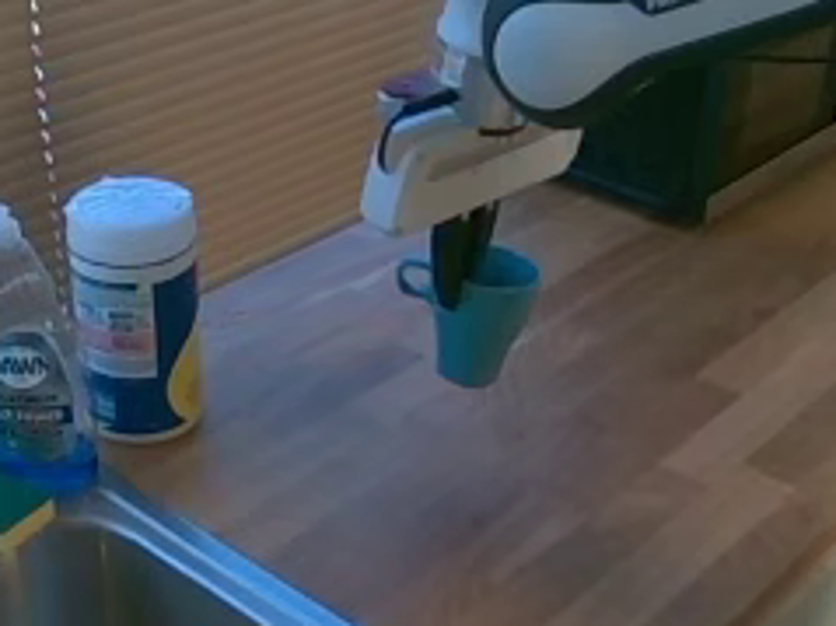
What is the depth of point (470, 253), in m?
1.040
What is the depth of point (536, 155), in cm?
101.8
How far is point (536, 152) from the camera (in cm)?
101.6
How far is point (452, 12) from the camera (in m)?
0.918
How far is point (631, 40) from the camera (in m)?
0.764
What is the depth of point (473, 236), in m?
1.031
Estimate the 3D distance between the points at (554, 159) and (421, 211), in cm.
13.9
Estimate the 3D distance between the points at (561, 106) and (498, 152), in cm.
19.0
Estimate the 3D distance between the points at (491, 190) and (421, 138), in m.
0.101
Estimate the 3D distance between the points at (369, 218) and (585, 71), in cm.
21.6
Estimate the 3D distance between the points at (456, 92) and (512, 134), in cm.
5.5
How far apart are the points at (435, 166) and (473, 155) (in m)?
0.039
